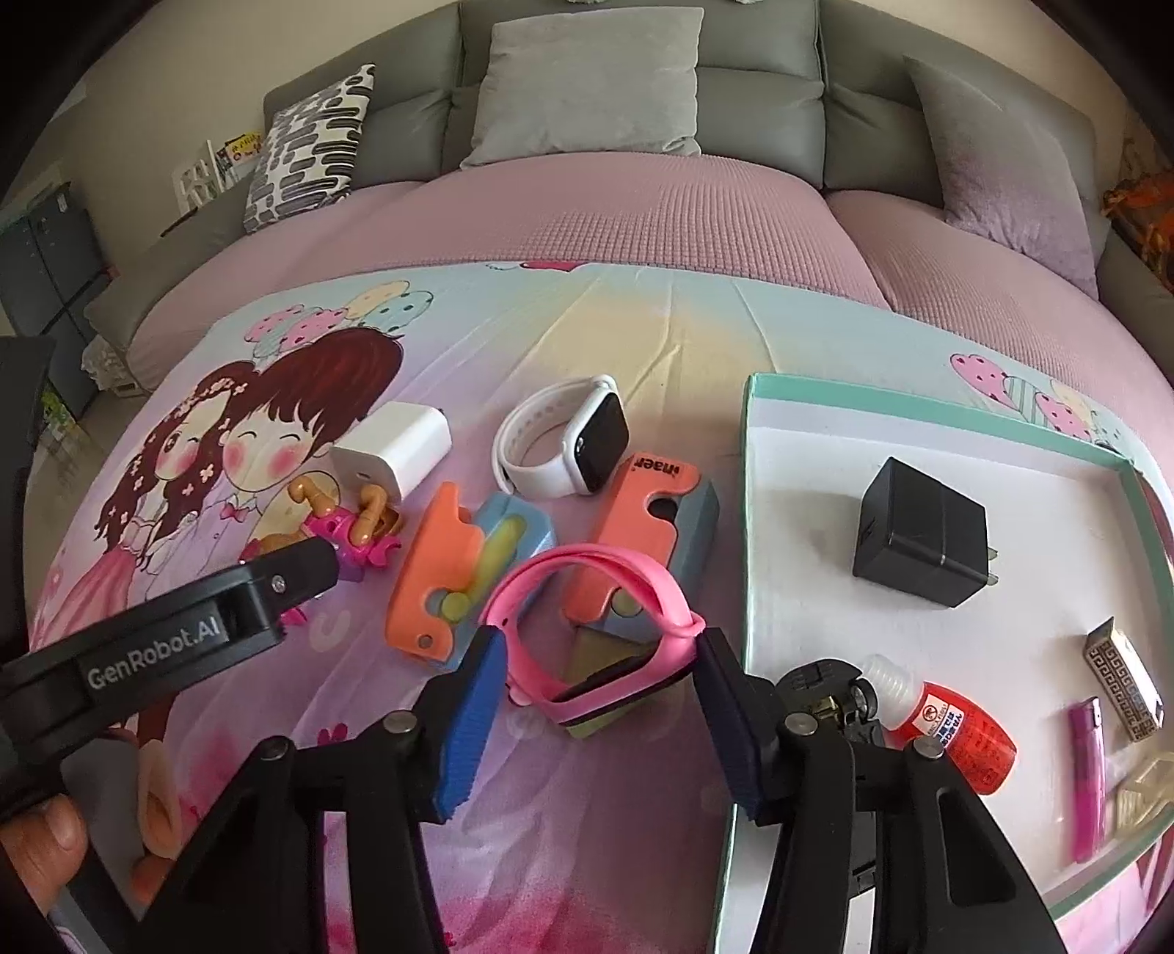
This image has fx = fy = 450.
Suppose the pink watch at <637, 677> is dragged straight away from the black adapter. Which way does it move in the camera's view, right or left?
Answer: left
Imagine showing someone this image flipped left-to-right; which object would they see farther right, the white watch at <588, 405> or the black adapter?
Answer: the white watch
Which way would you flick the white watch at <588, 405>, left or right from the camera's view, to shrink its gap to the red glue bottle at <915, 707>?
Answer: right
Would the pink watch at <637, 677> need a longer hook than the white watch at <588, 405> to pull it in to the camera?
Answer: no
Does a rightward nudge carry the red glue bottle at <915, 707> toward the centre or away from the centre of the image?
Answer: away from the centre
